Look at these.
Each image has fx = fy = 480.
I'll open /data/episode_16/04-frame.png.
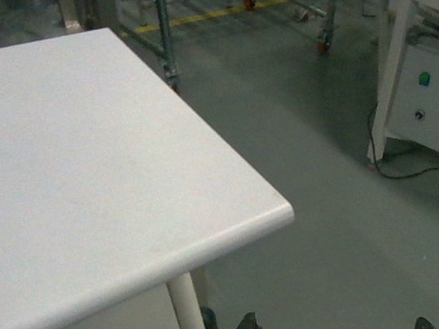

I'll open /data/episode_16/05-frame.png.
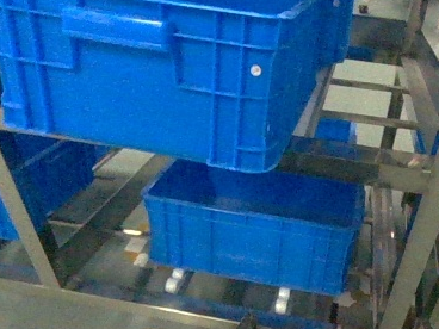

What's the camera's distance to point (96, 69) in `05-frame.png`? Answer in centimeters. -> ~52.0 centimetres
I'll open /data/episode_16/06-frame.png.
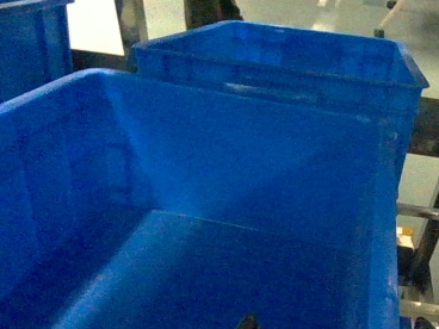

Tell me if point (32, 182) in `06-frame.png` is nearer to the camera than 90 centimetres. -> yes
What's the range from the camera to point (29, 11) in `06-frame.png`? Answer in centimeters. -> ~88.9 centimetres
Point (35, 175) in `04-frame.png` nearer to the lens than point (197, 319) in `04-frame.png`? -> yes
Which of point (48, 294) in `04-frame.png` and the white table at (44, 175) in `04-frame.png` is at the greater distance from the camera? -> the white table at (44, 175) in `04-frame.png`
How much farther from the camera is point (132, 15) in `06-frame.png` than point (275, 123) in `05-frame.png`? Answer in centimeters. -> 43.8 centimetres
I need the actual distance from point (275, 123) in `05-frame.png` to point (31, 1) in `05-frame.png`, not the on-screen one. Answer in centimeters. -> ~26.1 centimetres
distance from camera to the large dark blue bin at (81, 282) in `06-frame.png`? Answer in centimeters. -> ~47.5 centimetres
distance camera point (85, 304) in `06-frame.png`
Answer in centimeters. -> ~45.0 centimetres
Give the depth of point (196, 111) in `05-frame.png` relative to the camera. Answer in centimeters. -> ~50.7 centimetres
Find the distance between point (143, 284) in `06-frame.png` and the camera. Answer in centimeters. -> ~47.6 centimetres
